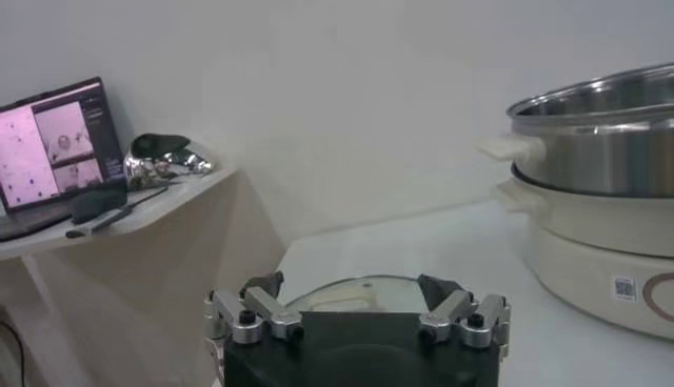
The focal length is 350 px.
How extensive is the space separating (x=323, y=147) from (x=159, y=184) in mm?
367

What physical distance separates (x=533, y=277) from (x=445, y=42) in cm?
46.9

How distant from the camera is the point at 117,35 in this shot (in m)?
0.778

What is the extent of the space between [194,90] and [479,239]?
0.677m

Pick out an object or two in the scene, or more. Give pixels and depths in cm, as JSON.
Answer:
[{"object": "laptop", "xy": [57, 147], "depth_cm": 84.7}]

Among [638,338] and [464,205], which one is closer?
[638,338]

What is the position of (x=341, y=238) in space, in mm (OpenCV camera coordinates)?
(10, 85, 761)

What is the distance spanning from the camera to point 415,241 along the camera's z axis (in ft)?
2.156

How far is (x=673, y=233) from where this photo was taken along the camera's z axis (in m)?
0.279

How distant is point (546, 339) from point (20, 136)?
3.834ft

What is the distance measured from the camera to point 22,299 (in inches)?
40.38

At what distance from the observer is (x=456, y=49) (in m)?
0.680

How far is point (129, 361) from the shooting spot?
1.031 metres

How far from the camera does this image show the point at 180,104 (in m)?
0.797

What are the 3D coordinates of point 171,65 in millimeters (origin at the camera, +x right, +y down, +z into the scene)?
(-374, -301, 777)

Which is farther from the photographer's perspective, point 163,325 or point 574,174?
point 163,325

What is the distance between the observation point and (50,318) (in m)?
1.032

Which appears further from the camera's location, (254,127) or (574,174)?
(254,127)
